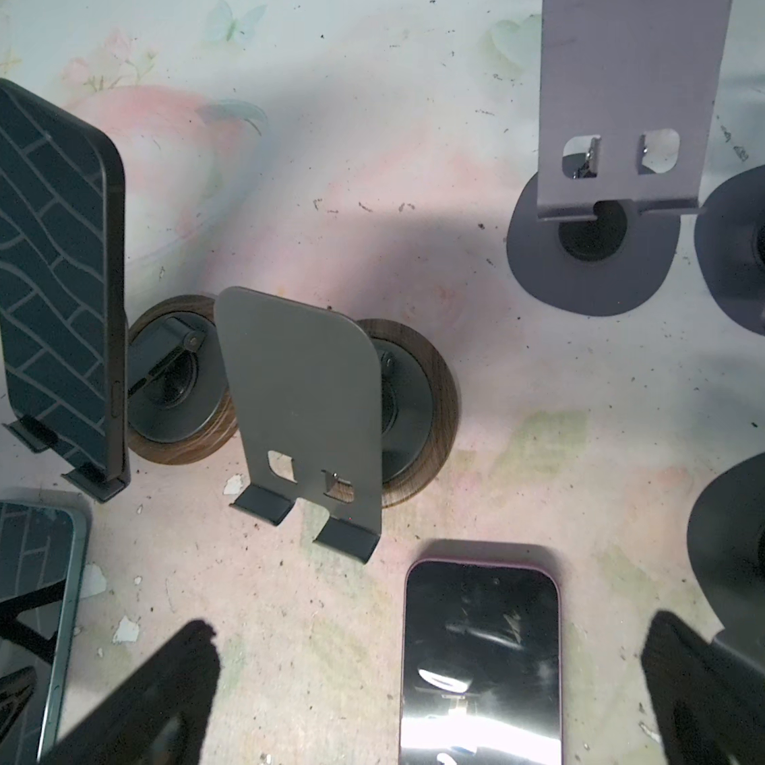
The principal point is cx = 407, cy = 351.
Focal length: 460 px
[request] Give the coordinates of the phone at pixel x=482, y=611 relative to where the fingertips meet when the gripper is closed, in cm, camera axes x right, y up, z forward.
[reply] [2.8, -4.9, 11.4]
